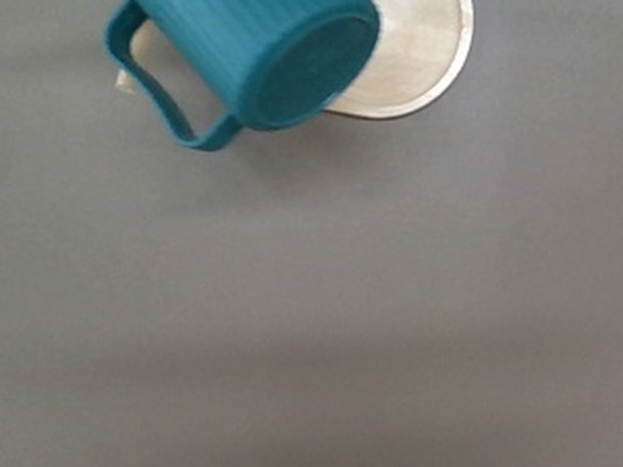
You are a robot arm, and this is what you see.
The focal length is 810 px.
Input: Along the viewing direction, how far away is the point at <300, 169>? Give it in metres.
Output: Approx. 0.61 m.
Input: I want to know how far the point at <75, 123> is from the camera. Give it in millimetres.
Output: Approx. 611 mm.
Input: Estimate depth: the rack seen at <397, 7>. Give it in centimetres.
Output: Approx. 59 cm.
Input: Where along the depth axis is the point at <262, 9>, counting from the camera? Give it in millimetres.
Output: Approx. 327 mm.
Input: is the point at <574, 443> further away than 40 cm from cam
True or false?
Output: True.
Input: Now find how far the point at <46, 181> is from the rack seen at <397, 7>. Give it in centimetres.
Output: Approx. 28 cm.
